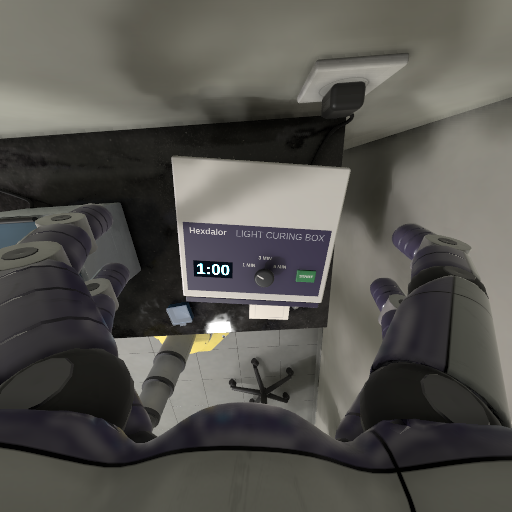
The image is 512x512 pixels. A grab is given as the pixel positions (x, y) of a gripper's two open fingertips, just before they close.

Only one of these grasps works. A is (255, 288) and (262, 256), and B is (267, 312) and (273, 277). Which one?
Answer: A

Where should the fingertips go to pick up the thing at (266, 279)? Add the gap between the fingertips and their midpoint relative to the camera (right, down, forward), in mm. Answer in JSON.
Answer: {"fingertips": [[245, 275], [281, 272]], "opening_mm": 47, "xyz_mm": [10, 24, 260]}

